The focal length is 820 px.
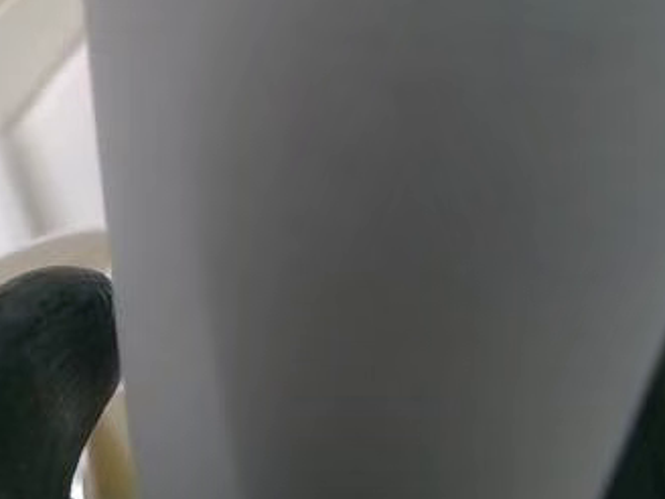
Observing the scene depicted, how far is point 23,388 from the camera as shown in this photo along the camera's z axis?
0.069 m

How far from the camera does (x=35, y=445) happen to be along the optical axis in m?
0.068

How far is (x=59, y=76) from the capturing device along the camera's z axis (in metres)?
0.278

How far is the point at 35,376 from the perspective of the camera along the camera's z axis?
7.1 cm
